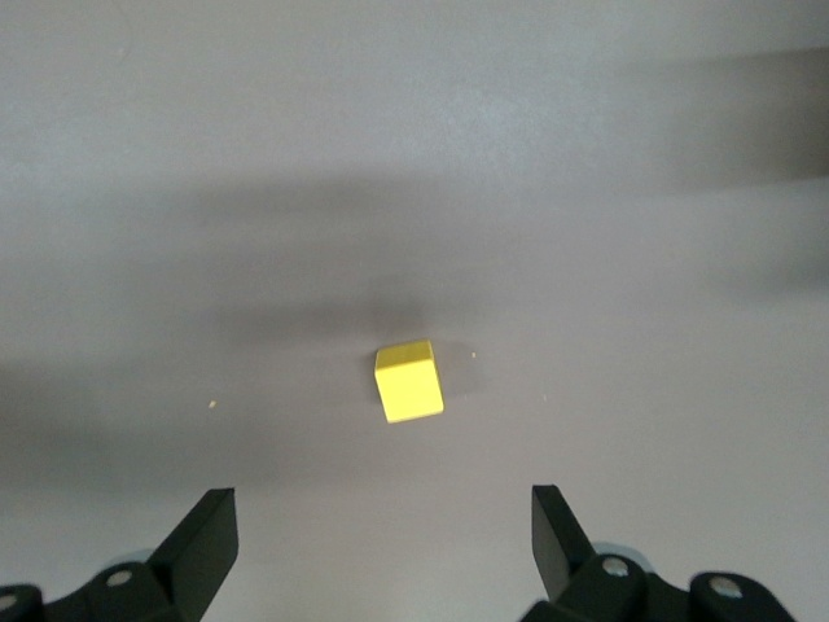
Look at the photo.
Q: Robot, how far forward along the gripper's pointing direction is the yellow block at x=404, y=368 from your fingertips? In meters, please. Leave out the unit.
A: 0.253
